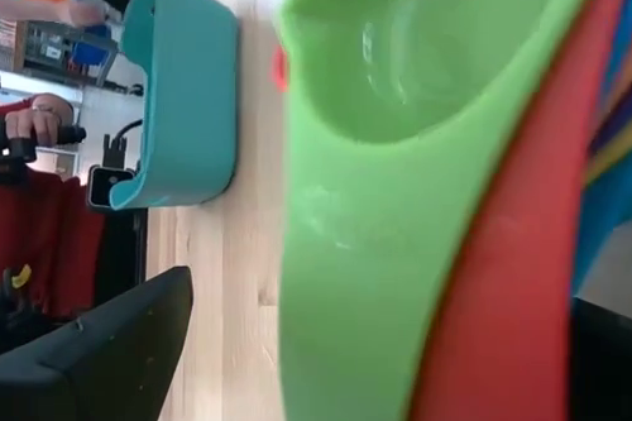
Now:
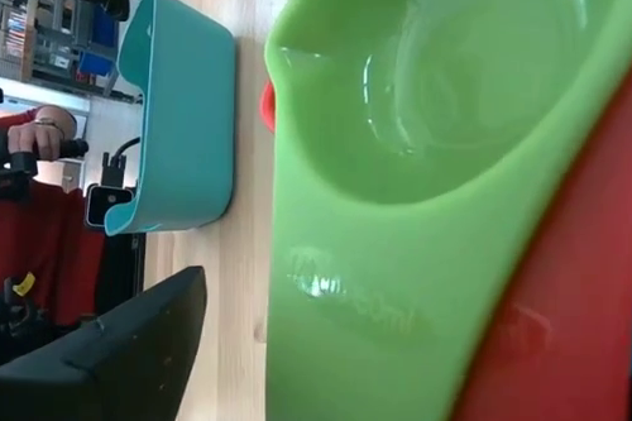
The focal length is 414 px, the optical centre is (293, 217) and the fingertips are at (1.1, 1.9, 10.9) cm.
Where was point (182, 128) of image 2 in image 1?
[188, 104]
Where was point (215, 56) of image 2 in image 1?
[217, 35]
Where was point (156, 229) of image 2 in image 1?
[161, 204]
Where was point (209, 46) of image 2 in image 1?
[211, 25]
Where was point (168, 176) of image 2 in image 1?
[174, 151]
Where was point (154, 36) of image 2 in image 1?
[157, 15]
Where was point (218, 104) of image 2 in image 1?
[221, 81]
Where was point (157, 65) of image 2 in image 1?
[161, 43]
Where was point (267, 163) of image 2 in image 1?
[271, 131]
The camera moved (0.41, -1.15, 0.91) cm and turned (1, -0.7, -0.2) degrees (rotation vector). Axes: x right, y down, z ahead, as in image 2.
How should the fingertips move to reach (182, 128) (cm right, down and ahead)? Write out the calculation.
Same point in image 1: (188, 104)
Lens distortion: small
Without the rotation = (188, 104) rotated by (-1, 0.7, 0.2) degrees = (194, 112)
Disparity in y = 112 - 128 = -16 px
Pixels from centre = 112 - 217 = -105 px
Depth = (focal length · move down - pixels from centre · move ahead) / disparity = (414 · (-1.15) - (-105) · 0.91) / (-16) = (-476.1 - (-95.55)) / (-16) = -380.55 / (-16) = 23.8 cm
Right of the camera = (x - centre x) · depth / focal length = (182 - 293) · 23.8 / 414 = -6.4 cm
Down from the camera = (y - centre y) · depth / focal length = (128 - 217) · 23.8 / 414 = -5.1 cm
Offset = (right, down, depth) - fingertips = (-6.4, -5.1, 23.8) - (1.1, 1.9, 10.9) = (-7.5, -7.0, 12.9) cm
If I closed now, would that point be between the fingertips? no
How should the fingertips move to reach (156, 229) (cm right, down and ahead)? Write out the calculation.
Same point in image 1: (161, 204)
Lens distortion: small
Without the rotation = (161, 204) rotated by (-1, 0.7, 0.2) degrees = (167, 211)
Disparity in y = 211 - 229 = -18 px
Pixels from centre = 211 - 217 = -6 px
Depth = (focal length · move down - pixels from centre · move ahead) / disparity = (414 · (-1.15) - (-6) · 0.91) / (-18) = (-476.1 - (-5.46)) / (-18) = -470.64 / (-18) = 26.1 cm
Right of the camera = (x - centre x) · depth / focal length = (156 - 293) · 26.1 / 414 = -8.6 cm
Down from the camera = (y - centre y) · depth / focal length = (229 - 217) · 26.1 / 414 = 0.8 cm
Offset = (right, down, depth) - fingertips = (-8.6, 0.8, 26.1) - (1.1, 1.9, 10.9) = (-9.7, -1.1, 15.2) cm
If I closed now, would that point be between the fingertips? no
